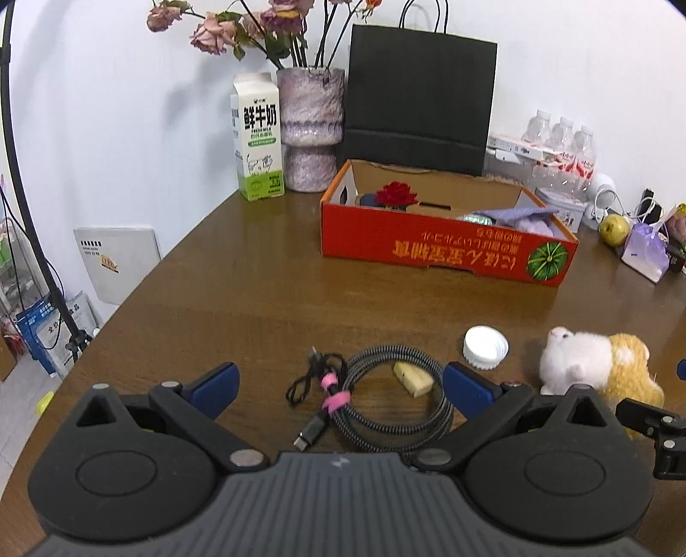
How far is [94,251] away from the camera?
87.4 centimetres

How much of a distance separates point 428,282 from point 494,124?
44.8cm

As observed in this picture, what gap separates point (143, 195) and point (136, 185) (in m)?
0.037

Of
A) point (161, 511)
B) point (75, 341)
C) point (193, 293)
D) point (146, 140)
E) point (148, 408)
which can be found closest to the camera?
point (161, 511)

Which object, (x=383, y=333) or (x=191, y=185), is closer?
(x=383, y=333)

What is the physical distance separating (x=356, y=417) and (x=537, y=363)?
18.3 centimetres

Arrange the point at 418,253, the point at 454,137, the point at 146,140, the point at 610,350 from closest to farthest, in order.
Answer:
the point at 610,350 < the point at 418,253 < the point at 454,137 < the point at 146,140

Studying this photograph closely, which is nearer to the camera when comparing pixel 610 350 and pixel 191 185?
pixel 610 350

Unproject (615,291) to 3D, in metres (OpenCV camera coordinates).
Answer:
(0.418, 0.008, 0.356)

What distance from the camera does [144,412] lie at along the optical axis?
0.259 ft

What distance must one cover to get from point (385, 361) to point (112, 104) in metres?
0.919

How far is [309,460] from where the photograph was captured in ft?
0.193

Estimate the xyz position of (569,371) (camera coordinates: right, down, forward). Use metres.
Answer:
(0.174, 0.065, 0.193)

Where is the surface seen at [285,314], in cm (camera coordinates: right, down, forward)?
(-5.3, 2.7, 30.3)

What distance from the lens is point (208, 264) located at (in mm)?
375

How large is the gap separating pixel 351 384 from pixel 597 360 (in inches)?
7.98

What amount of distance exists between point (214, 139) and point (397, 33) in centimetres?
46.4

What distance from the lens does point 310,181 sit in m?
0.573

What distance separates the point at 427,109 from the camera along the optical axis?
46.9 centimetres

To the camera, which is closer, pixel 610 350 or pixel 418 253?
pixel 610 350

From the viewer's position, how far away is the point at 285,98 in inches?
18.85

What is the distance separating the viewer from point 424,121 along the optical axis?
1.581ft

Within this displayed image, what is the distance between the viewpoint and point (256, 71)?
0.549m
